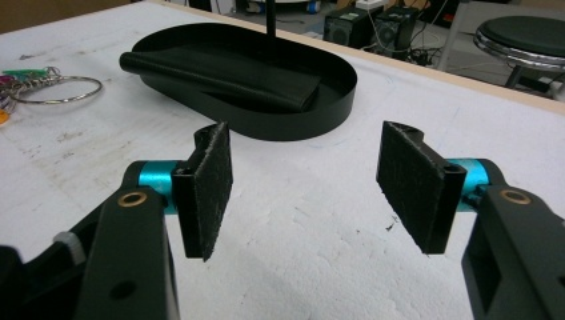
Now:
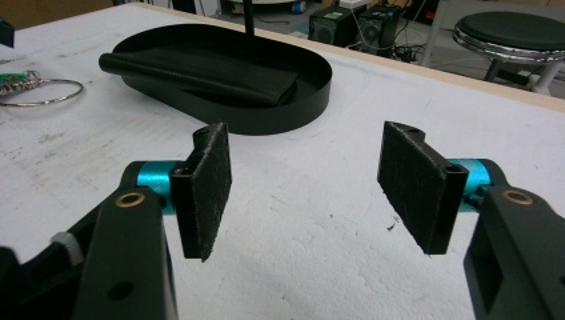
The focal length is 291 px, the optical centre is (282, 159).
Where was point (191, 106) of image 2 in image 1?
[211, 108]
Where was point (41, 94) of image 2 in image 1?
[61, 91]
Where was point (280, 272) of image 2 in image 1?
[305, 291]
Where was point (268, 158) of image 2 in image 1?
[290, 165]
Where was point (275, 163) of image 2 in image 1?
[297, 171]
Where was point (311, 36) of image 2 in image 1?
[326, 37]
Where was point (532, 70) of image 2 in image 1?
[553, 76]
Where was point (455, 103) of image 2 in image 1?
[485, 113]
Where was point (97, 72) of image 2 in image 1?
[117, 70]
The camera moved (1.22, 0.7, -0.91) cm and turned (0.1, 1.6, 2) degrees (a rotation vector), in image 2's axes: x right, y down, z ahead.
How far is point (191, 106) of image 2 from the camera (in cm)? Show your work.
Match in image 1: (211, 108)
Lens distortion: small
With the camera's turn undone = (211, 108) rotated by (-0.1, -1.6, -2) degrees = (201, 111)
Disparity in x = 201 − 191 = 10 px
Pixels from centre = 201 − 282 = -81 px
Depth = (focal length × move right − pixels from centre × move ahead) ÷ disparity = (291 × 1.22 − (-81) × (-0.91)) ÷ 10 = (355.02 − 73.71) ÷ 10 = 281.31 ÷ 10 = 28.1 cm
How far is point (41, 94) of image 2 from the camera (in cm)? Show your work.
Match in image 1: (61, 91)
Lens distortion: small
With the camera's turn undone = (61, 91) rotated by (-0.1, -1.6, -2) degrees = (46, 98)
Disparity in x = 46 − 41 = 5 px, too small to triangulate
Depth ≈ 34.4 cm
